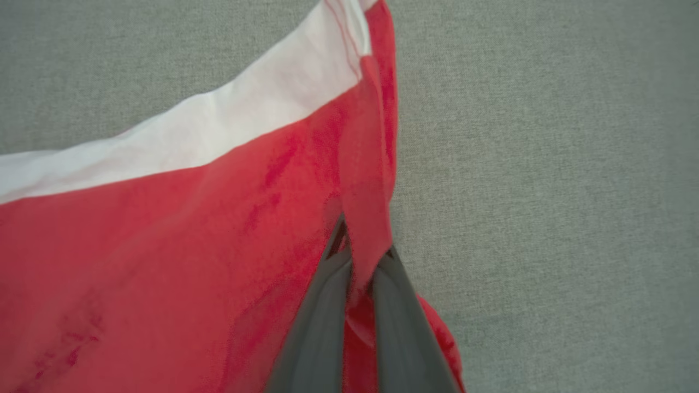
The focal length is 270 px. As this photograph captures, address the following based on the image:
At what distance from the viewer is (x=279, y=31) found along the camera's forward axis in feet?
0.52

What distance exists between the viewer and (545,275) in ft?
0.49

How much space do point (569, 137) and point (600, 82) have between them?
0.05 metres

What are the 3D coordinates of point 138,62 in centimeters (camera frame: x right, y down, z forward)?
(-12.0, -7.6, 14.8)

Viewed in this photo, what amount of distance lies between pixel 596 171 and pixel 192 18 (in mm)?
261

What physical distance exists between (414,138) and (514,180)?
63 millimetres

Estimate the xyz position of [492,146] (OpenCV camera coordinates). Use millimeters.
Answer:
(83, -29, 156)

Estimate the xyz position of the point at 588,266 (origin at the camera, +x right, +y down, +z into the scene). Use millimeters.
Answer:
(140, 42, 153)

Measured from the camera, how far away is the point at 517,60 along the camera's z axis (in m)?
0.17

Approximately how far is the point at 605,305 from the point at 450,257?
10.1cm

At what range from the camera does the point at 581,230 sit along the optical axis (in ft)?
0.51

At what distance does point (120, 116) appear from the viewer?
0.14 meters

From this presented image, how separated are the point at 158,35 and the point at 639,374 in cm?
35.1

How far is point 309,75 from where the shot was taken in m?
0.16

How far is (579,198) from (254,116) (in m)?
0.20

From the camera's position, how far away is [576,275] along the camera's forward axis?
0.499 feet

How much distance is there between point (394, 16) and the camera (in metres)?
0.16

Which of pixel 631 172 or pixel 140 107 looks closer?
pixel 140 107

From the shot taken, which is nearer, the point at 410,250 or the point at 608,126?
the point at 410,250

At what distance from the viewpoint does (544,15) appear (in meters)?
0.17
